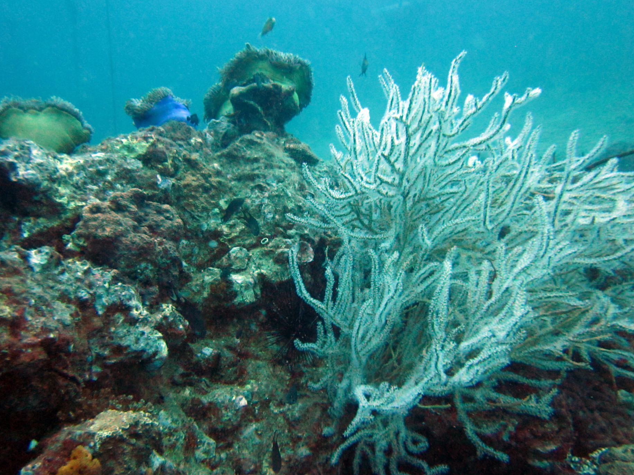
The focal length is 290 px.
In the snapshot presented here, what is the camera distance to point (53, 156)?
257cm

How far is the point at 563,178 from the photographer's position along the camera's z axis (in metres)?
2.06

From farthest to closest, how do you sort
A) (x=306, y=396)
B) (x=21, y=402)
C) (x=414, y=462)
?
(x=306, y=396) > (x=414, y=462) > (x=21, y=402)

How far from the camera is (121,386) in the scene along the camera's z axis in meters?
1.79

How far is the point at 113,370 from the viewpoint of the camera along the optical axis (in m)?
1.73

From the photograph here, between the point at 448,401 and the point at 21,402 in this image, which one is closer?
the point at 21,402

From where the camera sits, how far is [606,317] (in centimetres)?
209

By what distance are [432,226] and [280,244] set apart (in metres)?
1.43

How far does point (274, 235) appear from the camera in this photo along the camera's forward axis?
3069mm

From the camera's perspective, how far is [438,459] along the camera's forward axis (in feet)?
6.95

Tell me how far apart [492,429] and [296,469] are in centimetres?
143

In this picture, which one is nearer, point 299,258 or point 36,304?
point 36,304

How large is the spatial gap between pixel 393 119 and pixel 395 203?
749 mm

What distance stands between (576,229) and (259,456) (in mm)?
3214

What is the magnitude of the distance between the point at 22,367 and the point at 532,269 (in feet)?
9.51

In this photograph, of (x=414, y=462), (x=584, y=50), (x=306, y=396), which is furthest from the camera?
(x=584, y=50)

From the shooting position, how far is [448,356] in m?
1.68

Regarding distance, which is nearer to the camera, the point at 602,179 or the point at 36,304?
the point at 36,304

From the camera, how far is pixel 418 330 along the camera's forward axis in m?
2.36

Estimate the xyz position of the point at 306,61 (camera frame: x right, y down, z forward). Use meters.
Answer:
(-0.22, -3.71, 6.22)

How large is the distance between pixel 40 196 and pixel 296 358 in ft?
8.06

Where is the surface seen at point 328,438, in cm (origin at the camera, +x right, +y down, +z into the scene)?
(9, 159, 225)

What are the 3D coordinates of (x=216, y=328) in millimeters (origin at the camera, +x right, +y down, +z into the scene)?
(-908, 820, 2576)
